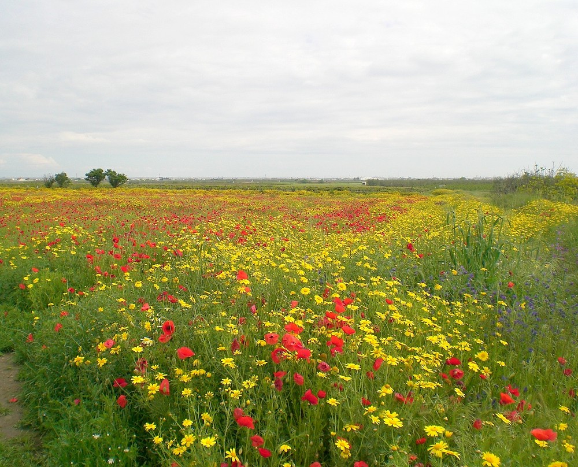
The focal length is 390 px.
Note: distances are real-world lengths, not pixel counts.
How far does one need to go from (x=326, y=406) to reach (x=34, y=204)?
53.5ft

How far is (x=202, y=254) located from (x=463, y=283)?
10.5 ft

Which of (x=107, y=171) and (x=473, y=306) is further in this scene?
(x=107, y=171)

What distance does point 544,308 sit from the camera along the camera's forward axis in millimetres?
4031

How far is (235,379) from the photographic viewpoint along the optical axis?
220 cm

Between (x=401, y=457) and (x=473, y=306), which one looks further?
(x=473, y=306)

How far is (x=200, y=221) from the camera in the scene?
9.08 metres

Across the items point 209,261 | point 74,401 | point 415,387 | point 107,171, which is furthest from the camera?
point 107,171

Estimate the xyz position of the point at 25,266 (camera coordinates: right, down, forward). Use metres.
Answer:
(-3.83, 0.48, 5.67)

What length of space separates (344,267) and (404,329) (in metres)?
1.23

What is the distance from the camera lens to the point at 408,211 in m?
13.7

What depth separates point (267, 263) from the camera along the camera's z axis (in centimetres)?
451

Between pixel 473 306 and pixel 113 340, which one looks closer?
pixel 113 340

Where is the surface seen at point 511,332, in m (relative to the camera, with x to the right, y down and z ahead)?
(1.97, 0.88, 3.46)

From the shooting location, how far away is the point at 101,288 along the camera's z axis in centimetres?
394

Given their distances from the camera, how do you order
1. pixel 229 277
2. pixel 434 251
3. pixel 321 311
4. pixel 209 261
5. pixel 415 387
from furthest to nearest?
pixel 434 251, pixel 209 261, pixel 229 277, pixel 321 311, pixel 415 387

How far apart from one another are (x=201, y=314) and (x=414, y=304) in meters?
1.87

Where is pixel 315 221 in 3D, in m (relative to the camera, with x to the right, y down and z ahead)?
(0.70, -0.31, 10.16)

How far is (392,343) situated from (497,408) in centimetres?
72

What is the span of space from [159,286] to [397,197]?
2497 centimetres

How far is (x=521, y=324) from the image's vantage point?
3.47 metres

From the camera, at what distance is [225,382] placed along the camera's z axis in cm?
218

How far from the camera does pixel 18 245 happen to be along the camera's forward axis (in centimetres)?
716
